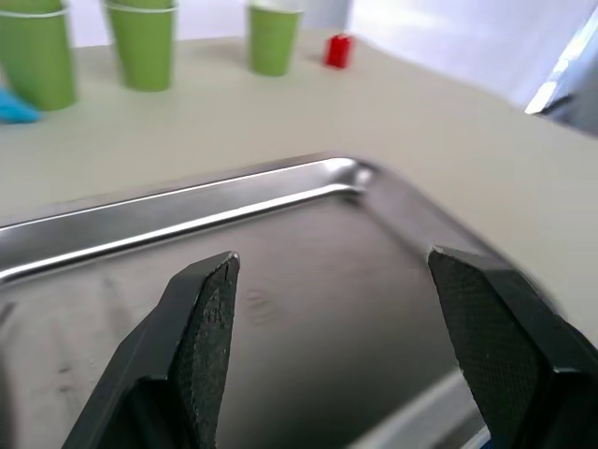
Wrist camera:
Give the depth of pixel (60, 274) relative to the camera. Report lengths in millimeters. ~198 millimetres.
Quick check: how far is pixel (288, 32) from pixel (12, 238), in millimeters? ~406 millimetres.
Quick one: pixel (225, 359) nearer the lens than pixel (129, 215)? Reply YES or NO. YES.
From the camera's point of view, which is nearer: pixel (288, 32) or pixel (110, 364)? Pixel (110, 364).
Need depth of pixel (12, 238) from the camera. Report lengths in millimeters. ~187 millimetres.
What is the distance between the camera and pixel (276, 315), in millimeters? ~201 millimetres.
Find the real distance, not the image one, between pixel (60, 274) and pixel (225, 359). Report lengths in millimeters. ~159 millimetres.
